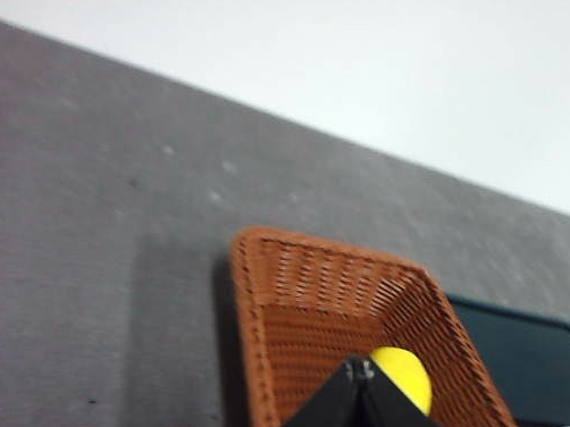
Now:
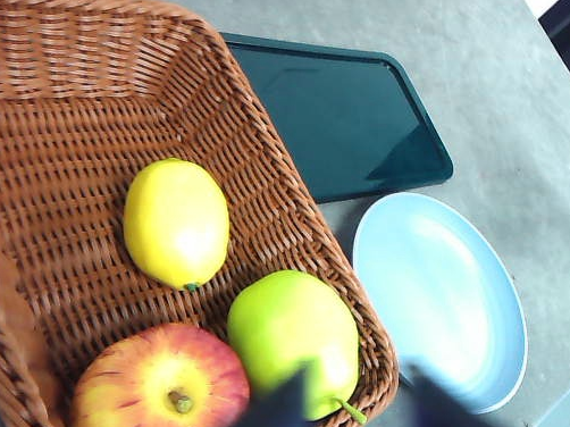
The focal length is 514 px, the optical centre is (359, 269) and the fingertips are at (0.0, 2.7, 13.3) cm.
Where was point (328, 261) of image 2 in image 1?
out of view
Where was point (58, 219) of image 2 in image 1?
[306, 383]
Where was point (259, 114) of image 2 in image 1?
[460, 331]
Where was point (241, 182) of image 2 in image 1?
[442, 381]
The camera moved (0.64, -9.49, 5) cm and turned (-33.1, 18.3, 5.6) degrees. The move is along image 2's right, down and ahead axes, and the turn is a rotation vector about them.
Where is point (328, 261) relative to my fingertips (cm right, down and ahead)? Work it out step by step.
Same point in image 1: out of view, so can't triangulate
Depth by eye ≈ 33.3 cm
Right of the camera = (x − centre x) × depth / focal length = (328 − 359) × 33.3 / 514 = -2.0 cm
Down from the camera = (y − centre y) × depth / focal length = (261 − 269) × 33.3 / 514 = -0.5 cm
From the fingertips = (right, down, depth) − fingertips = (-2.0, -0.5, 33.3) − (0.0, 2.7, 13.3) = (-2.0, -3.2, 20.0) cm
Is that point where the fingertips would close? no
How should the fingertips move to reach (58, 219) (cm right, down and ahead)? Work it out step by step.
Same point in image 1: (306, 383)
Lens distortion: small
Without the rotation = (306, 383) rotated by (33.1, -18.3, -5.6) degrees = (115, 85)
Shift in y = 85 − 219 = -134 px
Pixels from centre = 85 − 269 = -184 px
Depth = (focal length × move down − pixels from centre × move ahead) / shift = (514 × (-9.49) − (-184) × 5) / (-134) = (-4877.86 − (-920)) / (-134) = -3957.86 / (-134) = 29.5 cm
Right of the camera = (x − centre x) × depth / focal length = (58 − 359) × 29.5 / 514 = -17.3 cm
Down from the camera = (y − centre y) × depth / focal length = (219 − 269) × 29.5 / 514 = -2.9 cm
From the fingertips = (right, down, depth) − fingertips = (-17.3, -2.9, 29.5) − (0.0, 2.7, 13.3) = (-17.3, -5.6, 16.2) cm
Is that point where the fingertips would close? no
